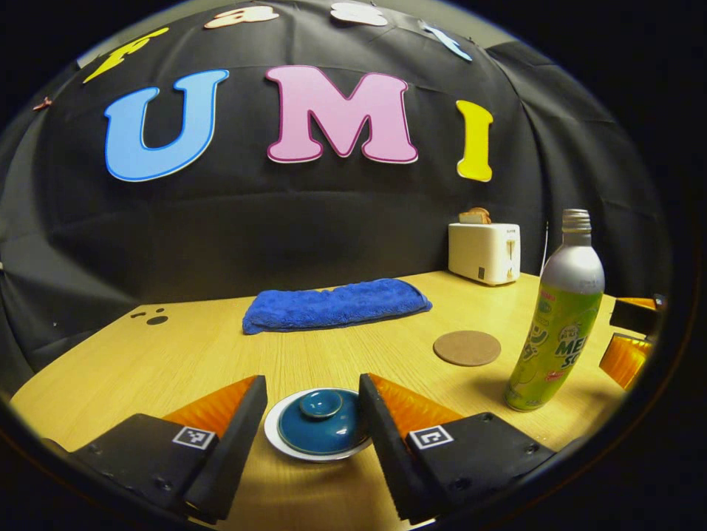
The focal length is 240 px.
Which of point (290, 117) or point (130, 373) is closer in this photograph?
point (130, 373)

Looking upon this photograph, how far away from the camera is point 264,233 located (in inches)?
19.43

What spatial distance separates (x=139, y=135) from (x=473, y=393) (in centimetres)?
76.4

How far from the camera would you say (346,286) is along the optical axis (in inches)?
22.03

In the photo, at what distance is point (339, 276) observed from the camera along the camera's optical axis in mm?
592

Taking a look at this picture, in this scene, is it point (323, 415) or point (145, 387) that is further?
point (145, 387)

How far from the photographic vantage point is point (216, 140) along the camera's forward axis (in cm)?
37.6

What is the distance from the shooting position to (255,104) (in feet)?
1.225

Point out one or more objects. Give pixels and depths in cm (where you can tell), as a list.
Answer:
- round brown coaster [467,347]: 27.2 cm
- table [173,362]: 24.4 cm
- folded blue towel [335,304]: 43.3 cm
- bottle [557,332]
- teal lid [317,427]: 10.8 cm
- small teacup [284,441]: 10.1 cm

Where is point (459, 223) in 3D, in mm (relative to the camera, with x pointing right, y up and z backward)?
(315, 137, -635)

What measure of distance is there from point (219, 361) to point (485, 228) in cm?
61.6

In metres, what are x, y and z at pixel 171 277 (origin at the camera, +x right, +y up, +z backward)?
(-0.441, -0.031, -0.451)

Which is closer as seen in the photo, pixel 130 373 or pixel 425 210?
pixel 130 373

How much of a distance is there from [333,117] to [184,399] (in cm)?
63.0

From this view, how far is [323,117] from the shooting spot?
1.417 feet

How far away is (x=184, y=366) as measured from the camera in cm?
24.0

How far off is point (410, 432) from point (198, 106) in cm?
63.9

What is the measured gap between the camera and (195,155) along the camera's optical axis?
0.368m
